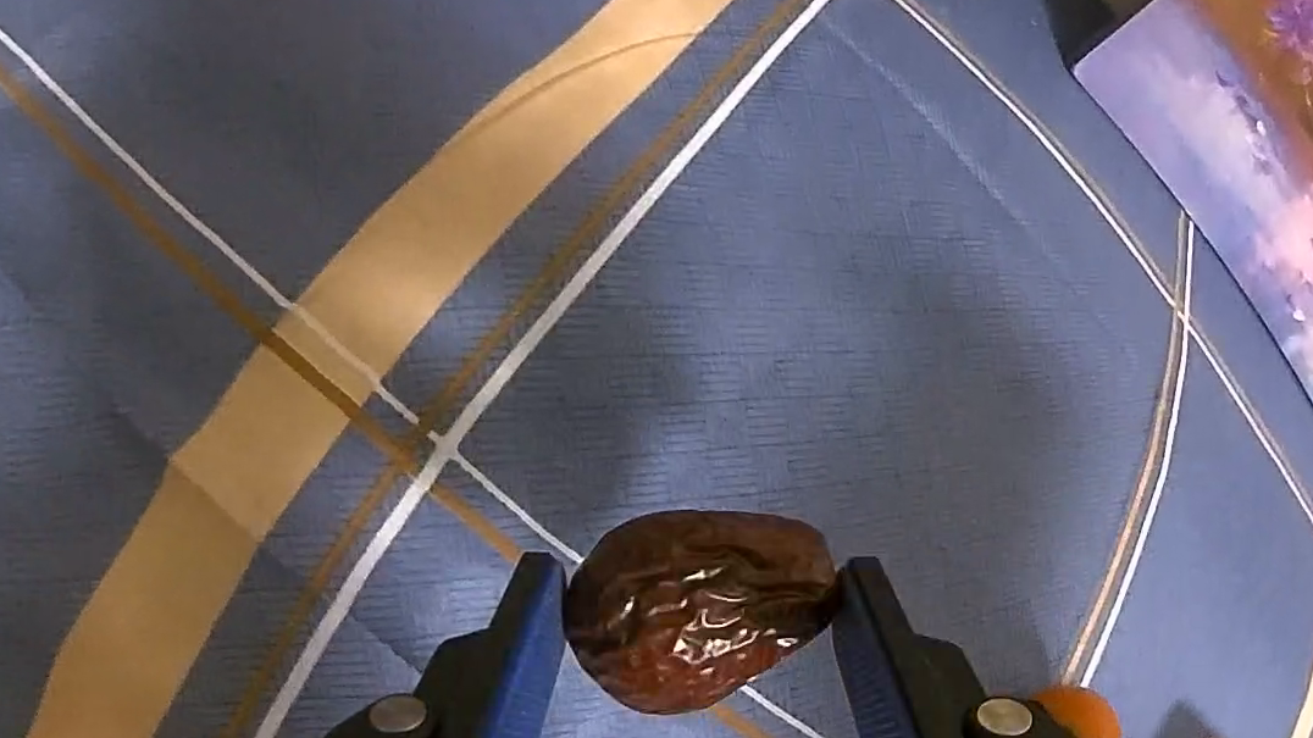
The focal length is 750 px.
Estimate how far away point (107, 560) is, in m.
0.114
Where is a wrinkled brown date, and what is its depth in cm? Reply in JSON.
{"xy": [681, 609], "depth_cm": 10.7}
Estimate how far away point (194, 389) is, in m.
0.129
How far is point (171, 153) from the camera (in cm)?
13.6
